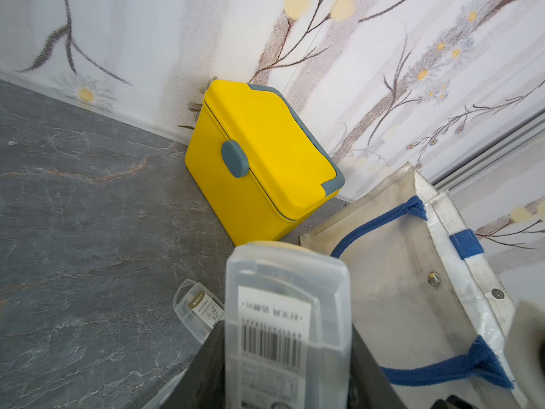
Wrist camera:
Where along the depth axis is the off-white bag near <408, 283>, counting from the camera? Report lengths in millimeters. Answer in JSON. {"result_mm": 233}
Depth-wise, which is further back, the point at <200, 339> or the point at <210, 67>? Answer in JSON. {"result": "point at <210, 67>"}
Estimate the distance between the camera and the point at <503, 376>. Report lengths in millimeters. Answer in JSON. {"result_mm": 159}
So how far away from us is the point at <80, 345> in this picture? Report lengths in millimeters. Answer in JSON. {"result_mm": 225}
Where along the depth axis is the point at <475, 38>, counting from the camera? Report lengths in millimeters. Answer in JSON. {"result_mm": 387}
